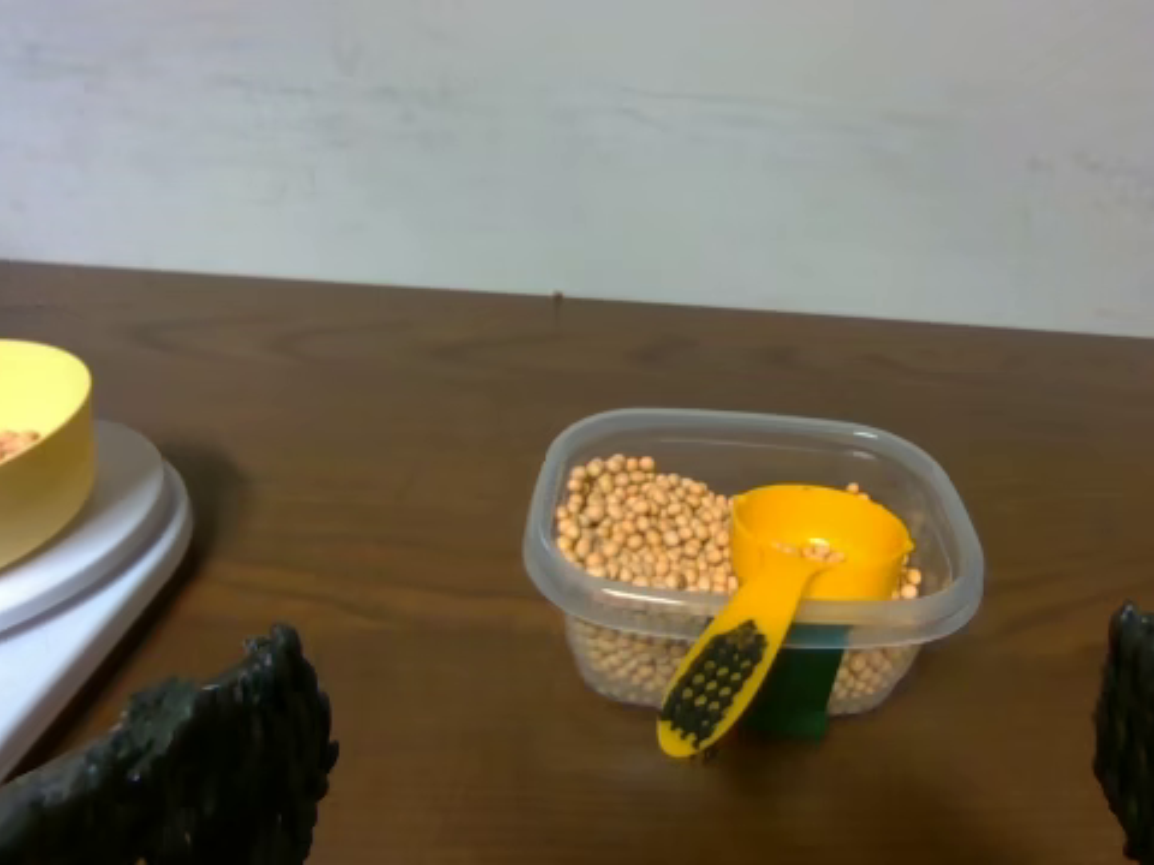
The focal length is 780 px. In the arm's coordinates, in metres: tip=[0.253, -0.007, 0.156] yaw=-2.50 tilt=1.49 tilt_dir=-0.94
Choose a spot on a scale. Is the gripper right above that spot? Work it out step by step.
Scale: at (30, 625)
Going straight down, the gripper lands: below the image
Gap right in the image ≈ -0.219 m
Gap up in the image ≈ 0.133 m
Image right, in the arm's axes = (cos(yaw), sin(yaw)) = (cos(-2.50), sin(-2.50)) = (-0.801, -0.598)
Image up, in the arm's axes = (-sin(yaw), cos(yaw)) = (0.598, -0.801)
Move = gap right × image right + gap up × image up = -0.219 × (-0.801, -0.598) + 0.133 × (0.598, -0.801) = (0.255, 0.024) m
Goal = tip + move = (0.253, -0.007) + (0.255, 0.024) = (0.508, 0.017) m
Length of the move = √(0.255² + 0.024²) = 0.256 m
Lined up (within 0.02 m)? 0.256 ≥ 0.02, so no
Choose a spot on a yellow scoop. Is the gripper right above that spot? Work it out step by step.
Yellow scoop: at (792, 517)
Going straight down, the gripper lands: below the image
Gap right in the image ≈ 0.047 m
Gap up in the image ≈ 0.188 m
Image right, in the arm's axes = (cos(yaw), sin(yaw)) = (cos(-2.50), sin(-2.50)) = (-0.801, -0.598)
Image up, in the arm's axes = (-sin(yaw), cos(yaw)) = (0.598, -0.801)
Move = gap right × image right + gap up × image up = 0.047 × (-0.801, -0.598) + 0.188 × (0.598, -0.801) = (0.075, -0.179) m
Goal = tip + move = (0.253, -0.007) + (0.075, -0.179) = (0.328, -0.186) m
Length of the move = √(0.075² + (-0.179)²) = 0.194 m
Lined up (within 0.02 m)? 0.194 ≥ 0.02, so no
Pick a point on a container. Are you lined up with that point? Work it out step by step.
Container: at (633, 625)
Going straight down, the gripper lands: below the image
Gap right in the image ≈ -0.011 m
Gap up in the image ≈ 0.112 m
Image right, in the arm's axes = (cos(yaw), sin(yaw)) = (cos(-2.50), sin(-2.50)) = (-0.801, -0.598)
Image up, in the arm's axes = (-sin(yaw), cos(yaw)) = (0.598, -0.801)
Move = gap right × image right + gap up × image up = -0.011 × (-0.801, -0.598) + 0.112 × (0.598, -0.801) = (0.076, -0.083) m
Goal = tip + move = (0.253, -0.007) + (0.076, -0.083) = (0.329, -0.090) m
Length of the move = √(0.076² + (-0.083)²) = 0.113 m
Lined up (within 0.02 m)? 0.113 ≥ 0.02, so no
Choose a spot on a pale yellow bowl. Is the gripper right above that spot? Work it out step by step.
Pale yellow bowl: at (8, 385)
Going straight down, the gripper lands: below the image
Gap right in the image ≈ -0.268 m
Gap up in the image ≈ 0.210 m
Image right, in the arm's axes = (cos(yaw), sin(yaw)) = (cos(-2.50), sin(-2.50)) = (-0.801, -0.598)
Image up, in the arm's axes = (-sin(yaw), cos(yaw)) = (0.598, -0.801)
Move = gap right × image right + gap up × image up = -0.268 × (-0.801, -0.598) + 0.210 × (0.598, -0.801) = (0.340, -0.008) m
Goal = tip + move = (0.253, -0.007) + (0.340, -0.008) = (0.593, -0.015) m
Length of the move = √(0.340² + (-0.008)²) = 0.340 m
Lined up (within 0.02 m)? 0.340 ≥ 0.02, so no
